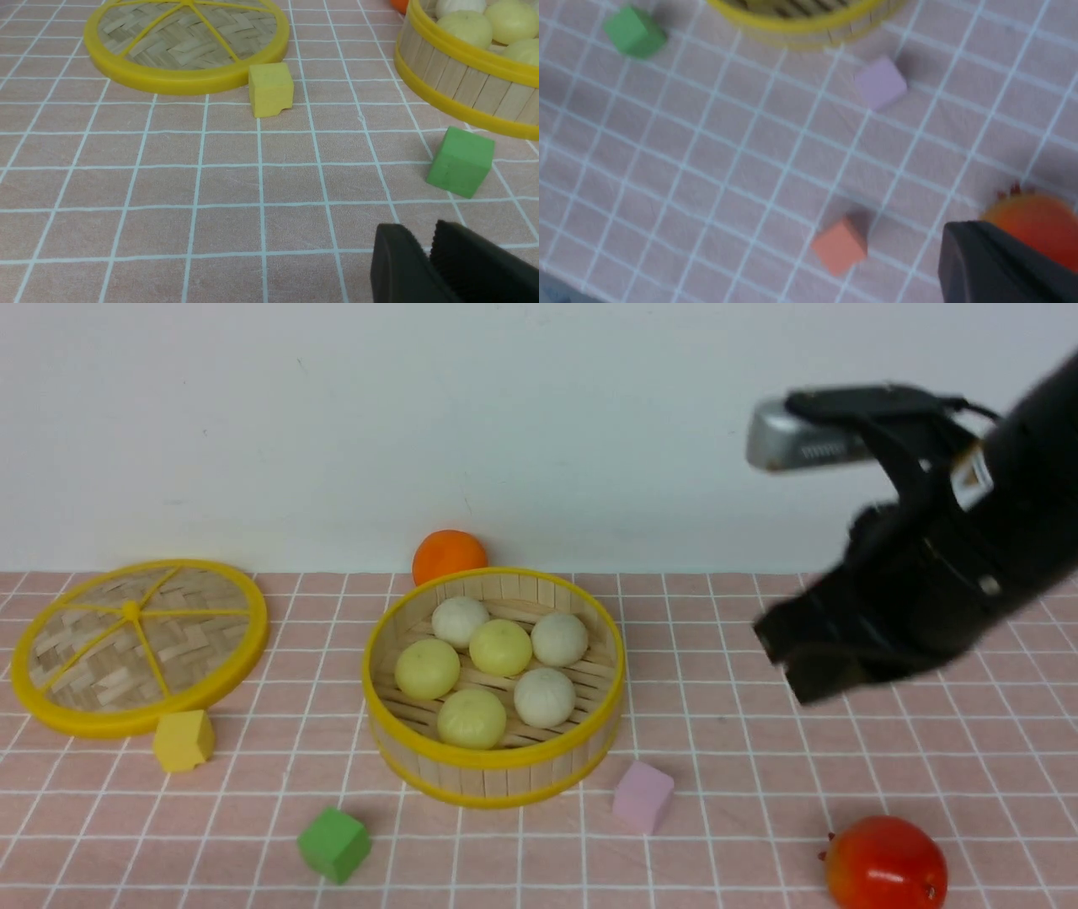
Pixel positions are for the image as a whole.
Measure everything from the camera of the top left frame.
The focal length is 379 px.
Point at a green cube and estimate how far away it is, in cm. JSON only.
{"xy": [461, 162], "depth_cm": 29.4}
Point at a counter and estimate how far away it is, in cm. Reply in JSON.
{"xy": [211, 168], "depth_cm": 31.1}
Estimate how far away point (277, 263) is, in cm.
25.3
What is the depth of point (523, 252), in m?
0.28
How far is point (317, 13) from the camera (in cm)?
53.5
